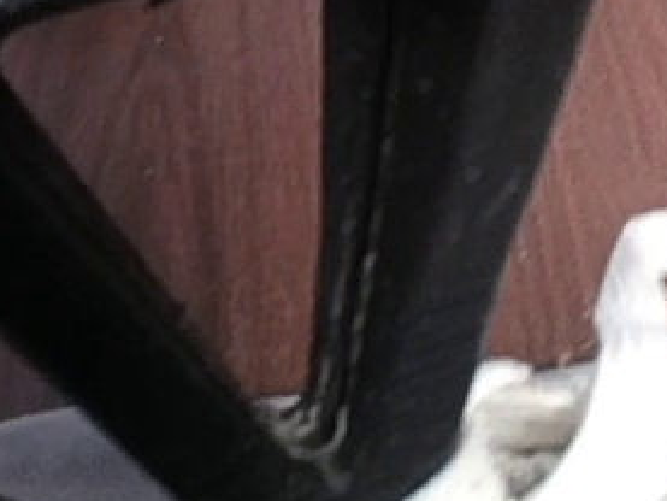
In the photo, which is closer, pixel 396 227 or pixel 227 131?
pixel 396 227

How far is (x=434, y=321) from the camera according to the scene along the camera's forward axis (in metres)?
0.065

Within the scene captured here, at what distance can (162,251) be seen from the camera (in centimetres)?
18.7

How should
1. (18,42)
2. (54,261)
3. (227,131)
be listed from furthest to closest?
(18,42)
(227,131)
(54,261)

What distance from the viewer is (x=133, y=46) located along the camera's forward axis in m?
0.226

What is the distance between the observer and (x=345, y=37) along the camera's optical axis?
0.203 feet

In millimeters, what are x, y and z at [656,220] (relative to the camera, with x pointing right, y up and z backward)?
(66, 6, -156)

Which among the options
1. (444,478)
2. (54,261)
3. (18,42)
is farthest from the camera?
(18,42)

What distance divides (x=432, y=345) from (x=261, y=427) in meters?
0.016

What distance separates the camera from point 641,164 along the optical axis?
0.171 meters

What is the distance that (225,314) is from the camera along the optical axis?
0.575 feet

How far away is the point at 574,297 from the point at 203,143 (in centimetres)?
9.8

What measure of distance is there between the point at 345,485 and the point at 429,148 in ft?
0.104

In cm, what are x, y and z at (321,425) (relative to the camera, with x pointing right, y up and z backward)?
(-0.1, -1.6, -7.3)

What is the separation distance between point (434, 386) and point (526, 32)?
31 millimetres

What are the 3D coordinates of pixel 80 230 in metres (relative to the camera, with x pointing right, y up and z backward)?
(-0.016, 0.001, -0.051)

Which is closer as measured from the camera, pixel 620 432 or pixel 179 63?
pixel 620 432

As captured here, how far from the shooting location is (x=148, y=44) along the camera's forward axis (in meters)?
0.225

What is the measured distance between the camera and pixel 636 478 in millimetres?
82

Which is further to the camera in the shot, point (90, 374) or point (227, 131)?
point (227, 131)

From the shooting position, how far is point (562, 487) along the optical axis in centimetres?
8.0

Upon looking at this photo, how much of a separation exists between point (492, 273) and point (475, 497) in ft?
0.081

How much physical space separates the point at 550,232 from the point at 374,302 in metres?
0.112
